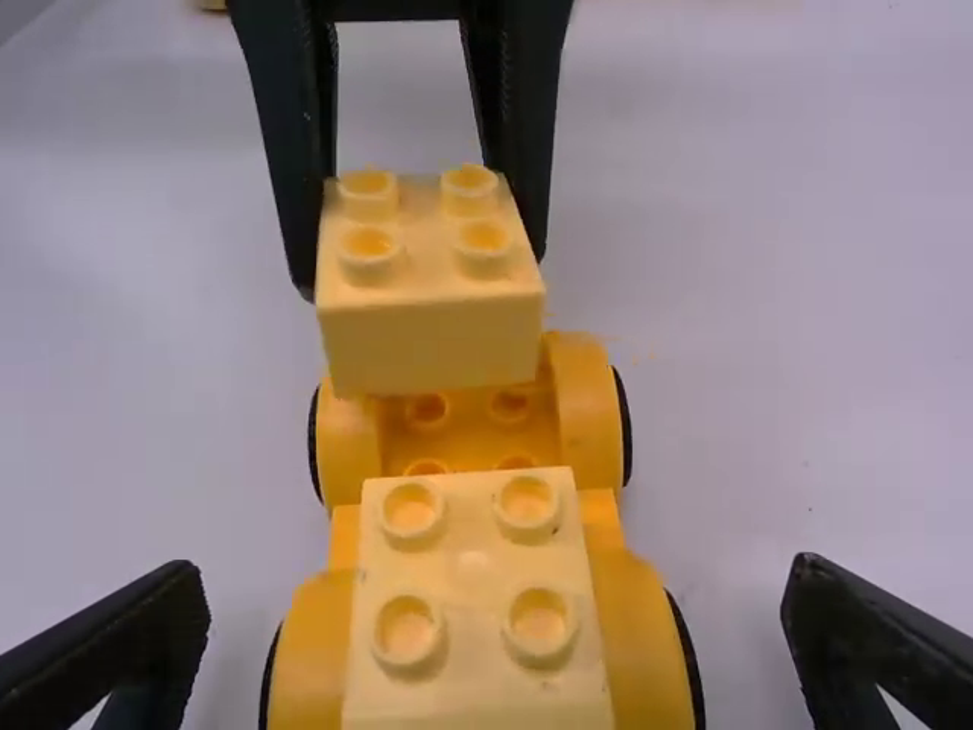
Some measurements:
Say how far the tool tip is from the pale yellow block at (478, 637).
2.2 cm

